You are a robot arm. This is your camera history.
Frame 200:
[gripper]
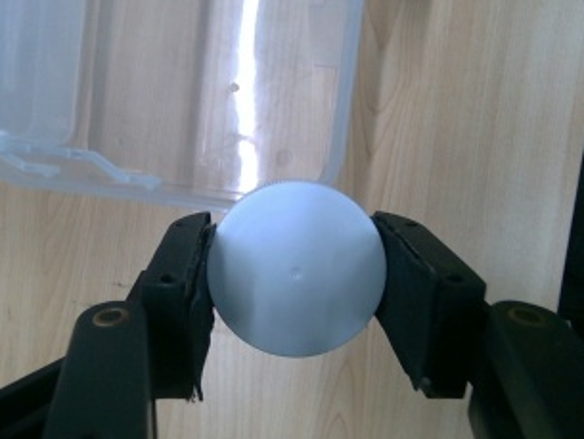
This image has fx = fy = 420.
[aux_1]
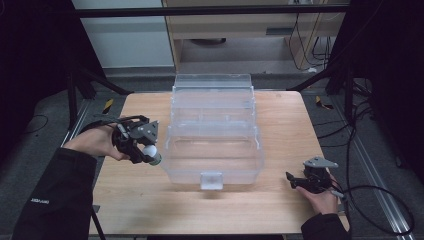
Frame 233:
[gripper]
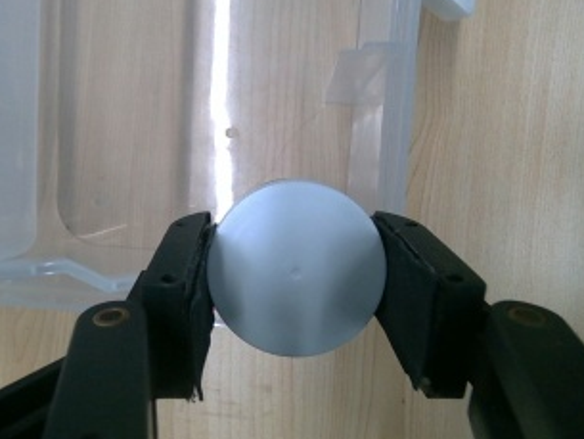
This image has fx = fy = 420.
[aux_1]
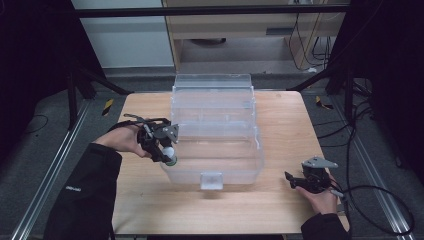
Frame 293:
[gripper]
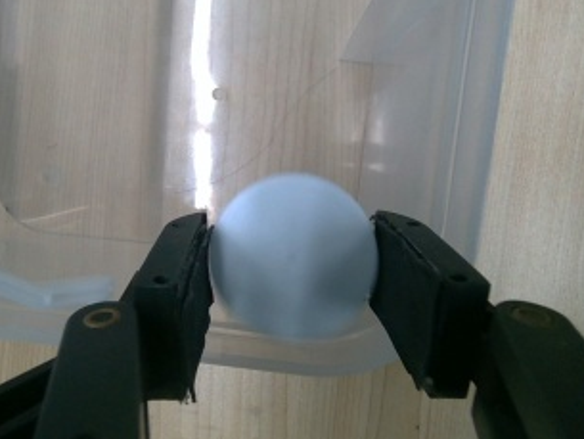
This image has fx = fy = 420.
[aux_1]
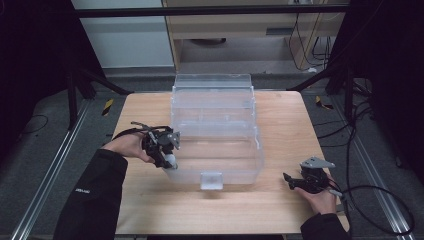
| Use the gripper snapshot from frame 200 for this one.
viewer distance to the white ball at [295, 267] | 3.6 in |
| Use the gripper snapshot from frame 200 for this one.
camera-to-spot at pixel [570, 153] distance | 10.9 in |
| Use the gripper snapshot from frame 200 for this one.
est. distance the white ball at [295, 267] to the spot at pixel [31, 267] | 11.7 in |
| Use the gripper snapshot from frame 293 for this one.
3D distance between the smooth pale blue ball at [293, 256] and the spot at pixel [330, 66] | 4.9 in |
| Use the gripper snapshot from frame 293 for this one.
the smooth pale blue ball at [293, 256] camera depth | 3.6 in |
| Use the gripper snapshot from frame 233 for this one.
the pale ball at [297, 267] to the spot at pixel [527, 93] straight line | 8.2 in |
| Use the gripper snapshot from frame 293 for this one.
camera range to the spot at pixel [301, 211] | 3.6 in |
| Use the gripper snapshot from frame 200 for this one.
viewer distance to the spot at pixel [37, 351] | 12.2 in |
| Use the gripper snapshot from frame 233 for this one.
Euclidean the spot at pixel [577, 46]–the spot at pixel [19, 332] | 14.4 in |
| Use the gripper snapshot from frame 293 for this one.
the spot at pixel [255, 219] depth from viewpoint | 3.6 in |
